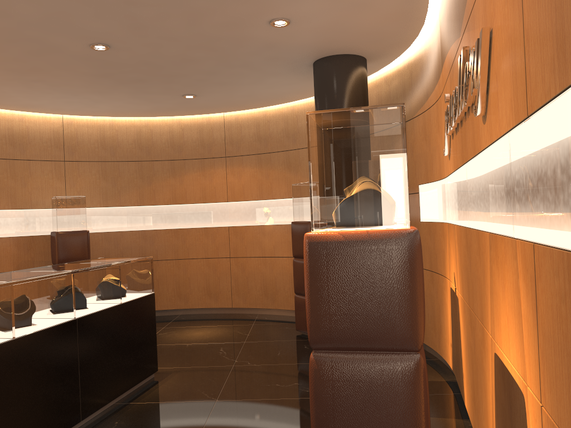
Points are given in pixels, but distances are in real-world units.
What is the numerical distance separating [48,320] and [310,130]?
2.58 m

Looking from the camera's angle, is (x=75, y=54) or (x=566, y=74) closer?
(x=566, y=74)

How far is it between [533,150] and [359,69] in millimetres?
4143

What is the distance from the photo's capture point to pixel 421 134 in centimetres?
527

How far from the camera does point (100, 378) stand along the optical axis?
13.4 ft

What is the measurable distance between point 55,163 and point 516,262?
7.46 meters

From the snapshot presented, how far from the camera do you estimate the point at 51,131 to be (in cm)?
771

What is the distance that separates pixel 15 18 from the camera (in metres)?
4.10

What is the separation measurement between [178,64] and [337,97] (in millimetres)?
1797

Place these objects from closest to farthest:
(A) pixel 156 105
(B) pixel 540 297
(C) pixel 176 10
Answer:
(B) pixel 540 297 → (C) pixel 176 10 → (A) pixel 156 105

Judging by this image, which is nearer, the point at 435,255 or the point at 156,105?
the point at 435,255

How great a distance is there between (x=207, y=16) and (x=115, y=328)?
2818mm

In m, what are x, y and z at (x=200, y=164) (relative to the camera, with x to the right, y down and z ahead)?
(-1.42, -0.82, 8.25)

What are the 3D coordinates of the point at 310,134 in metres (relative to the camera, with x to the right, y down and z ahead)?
(0.10, -0.33, 2.05)

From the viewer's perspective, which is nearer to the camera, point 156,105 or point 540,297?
point 540,297

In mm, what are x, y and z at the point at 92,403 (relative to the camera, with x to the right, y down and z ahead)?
(-1550, 1519, 3968)

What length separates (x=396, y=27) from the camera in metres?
4.66

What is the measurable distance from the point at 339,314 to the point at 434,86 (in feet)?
11.3

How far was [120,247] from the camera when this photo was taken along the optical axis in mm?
8122

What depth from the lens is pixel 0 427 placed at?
3065 millimetres

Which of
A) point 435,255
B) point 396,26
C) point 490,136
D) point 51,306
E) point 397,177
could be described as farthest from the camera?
point 435,255

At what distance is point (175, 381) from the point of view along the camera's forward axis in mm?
4850

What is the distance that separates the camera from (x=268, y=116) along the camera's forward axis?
25.9 ft
